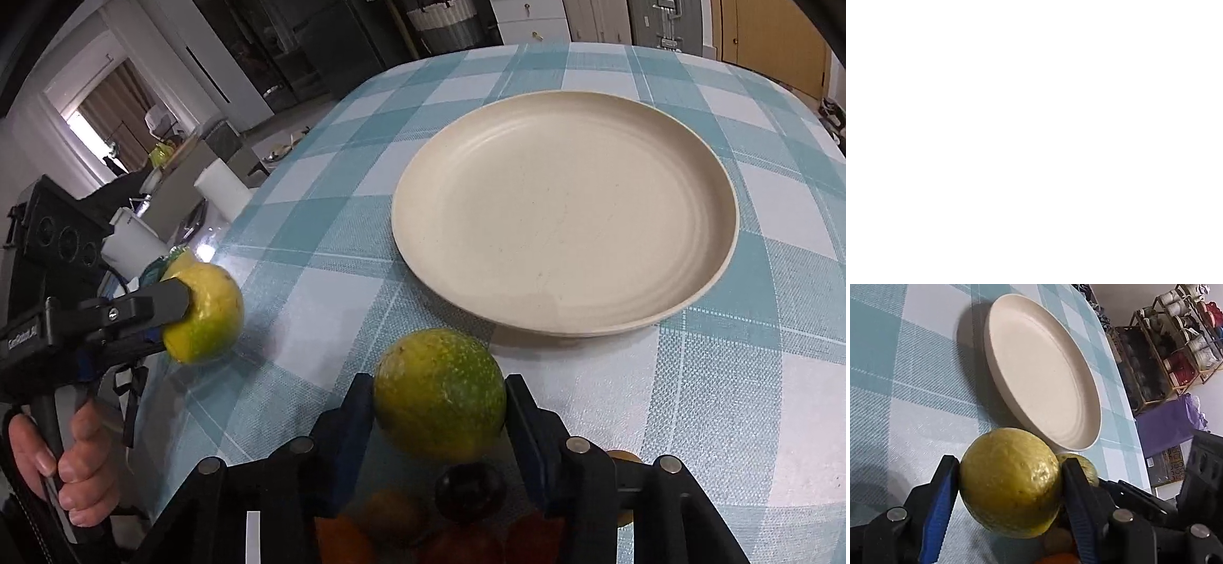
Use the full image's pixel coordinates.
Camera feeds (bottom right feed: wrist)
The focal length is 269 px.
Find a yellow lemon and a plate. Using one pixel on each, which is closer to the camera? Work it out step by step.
Yellow lemon: pixel (1009, 482), depth ≈ 10.0 cm
Plate: pixel (1043, 372), depth ≈ 31.5 cm
Depths: 10.0 < 31.5
Answer: yellow lemon
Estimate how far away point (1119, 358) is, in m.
1.746
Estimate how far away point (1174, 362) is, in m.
1.517
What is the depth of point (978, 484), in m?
0.102
